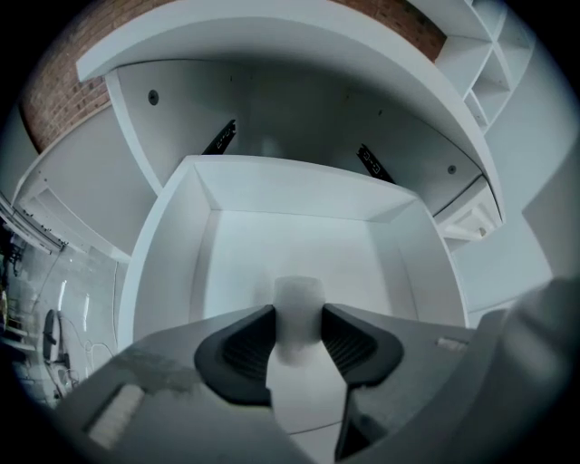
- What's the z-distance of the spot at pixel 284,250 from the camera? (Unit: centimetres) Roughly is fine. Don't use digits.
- sixteen centimetres
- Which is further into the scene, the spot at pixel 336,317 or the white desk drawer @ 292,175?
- the white desk drawer @ 292,175
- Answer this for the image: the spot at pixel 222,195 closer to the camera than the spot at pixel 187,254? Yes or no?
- no
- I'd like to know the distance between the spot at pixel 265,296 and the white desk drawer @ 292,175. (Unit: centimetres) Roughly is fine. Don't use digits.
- thirteen centimetres
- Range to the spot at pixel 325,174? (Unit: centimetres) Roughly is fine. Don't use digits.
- fourteen centimetres
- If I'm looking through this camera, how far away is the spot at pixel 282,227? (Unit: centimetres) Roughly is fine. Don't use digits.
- seventeen centimetres
